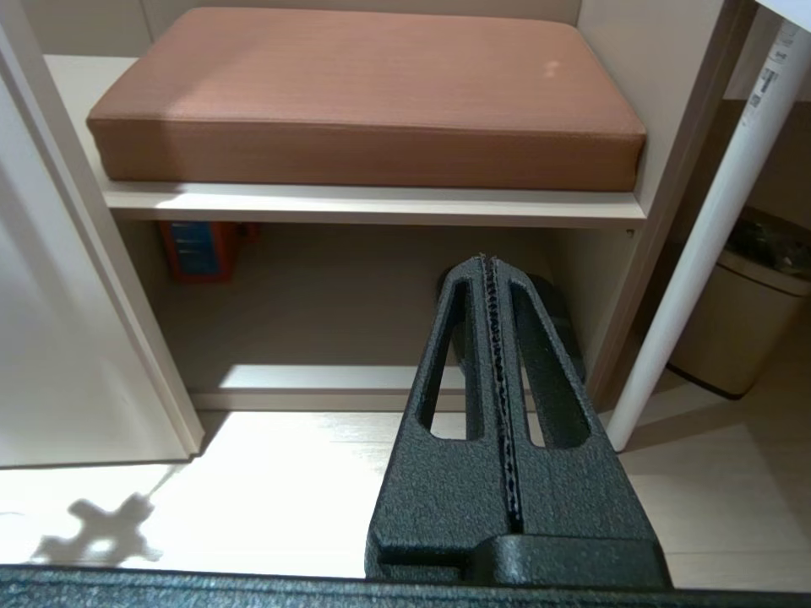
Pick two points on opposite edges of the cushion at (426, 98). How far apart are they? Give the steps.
Real size ~ 66.4 cm
Opposite edges: (106, 92), (626, 103)
Size in pixels = sqrt((626 - 106)**2 + (103 - 92)**2) = 520 px
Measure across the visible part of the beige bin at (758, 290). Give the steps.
Real size ~ 32.4 cm
Opposite edges: (707, 388), (793, 225)
Size in pixels = sqrt((793 - 707)**2 + (388 - 225)**2) = 184 px
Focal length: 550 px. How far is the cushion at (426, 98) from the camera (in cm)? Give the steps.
Distance = focal length * real size / size in pixels = 550 * 66.4 / 520 = 70.2 cm
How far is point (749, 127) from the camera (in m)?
0.529
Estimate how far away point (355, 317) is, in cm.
102.9
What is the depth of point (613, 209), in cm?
69.7
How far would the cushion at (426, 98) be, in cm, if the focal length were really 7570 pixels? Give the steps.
Distance = focal length * real size / size in pixels = 7570 * 66.4 / 520 = 966.6 cm
